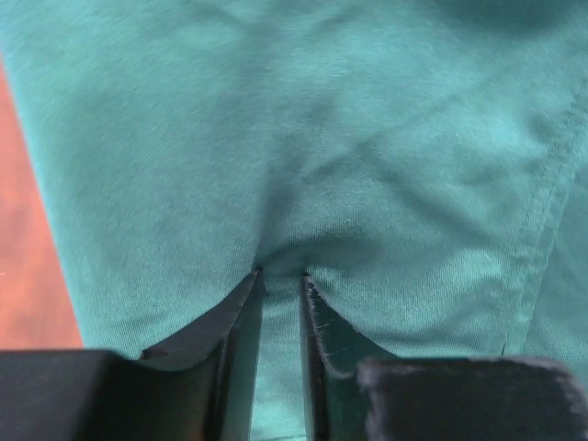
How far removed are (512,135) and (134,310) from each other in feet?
0.532

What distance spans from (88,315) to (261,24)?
137 mm

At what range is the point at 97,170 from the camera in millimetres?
134

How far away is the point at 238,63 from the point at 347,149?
48mm

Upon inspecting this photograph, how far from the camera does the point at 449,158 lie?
0.127m

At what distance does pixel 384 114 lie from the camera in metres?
0.123

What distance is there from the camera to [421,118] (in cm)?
12.2

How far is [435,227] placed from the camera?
0.137m

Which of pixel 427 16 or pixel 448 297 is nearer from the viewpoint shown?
pixel 427 16

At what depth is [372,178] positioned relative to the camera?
131mm

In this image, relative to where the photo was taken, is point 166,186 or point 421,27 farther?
point 166,186

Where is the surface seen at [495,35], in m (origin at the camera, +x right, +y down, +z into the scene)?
(0.061, -0.058, 0.110)

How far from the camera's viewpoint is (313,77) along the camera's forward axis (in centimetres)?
12.1

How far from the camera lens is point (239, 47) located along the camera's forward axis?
0.391ft

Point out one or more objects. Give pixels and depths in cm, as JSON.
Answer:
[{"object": "cloth", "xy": [294, 138], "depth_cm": 12.9}]

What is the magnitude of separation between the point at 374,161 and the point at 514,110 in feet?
0.164

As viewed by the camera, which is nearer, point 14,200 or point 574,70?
point 574,70

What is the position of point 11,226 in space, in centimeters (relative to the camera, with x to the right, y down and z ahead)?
(-11.9, 0.1, 14.6)
